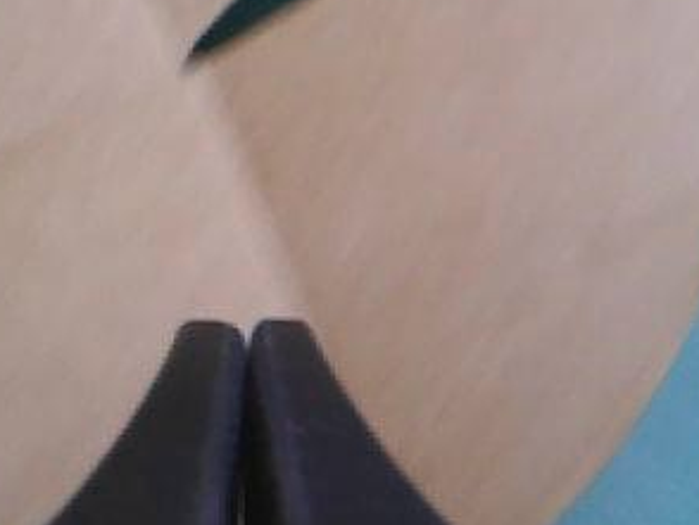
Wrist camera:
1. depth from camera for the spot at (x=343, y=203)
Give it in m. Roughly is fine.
The camera is 0.22 metres from the spot at (x=343, y=203).
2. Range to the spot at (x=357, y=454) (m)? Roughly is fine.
I'd estimate 0.09 metres.
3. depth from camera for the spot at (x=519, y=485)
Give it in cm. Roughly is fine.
The depth is 21 centimetres.
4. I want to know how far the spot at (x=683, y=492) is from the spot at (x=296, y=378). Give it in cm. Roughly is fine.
It comes to 14 centimetres.
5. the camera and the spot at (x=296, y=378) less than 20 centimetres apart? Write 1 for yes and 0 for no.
1
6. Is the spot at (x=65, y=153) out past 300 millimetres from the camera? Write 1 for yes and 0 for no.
0
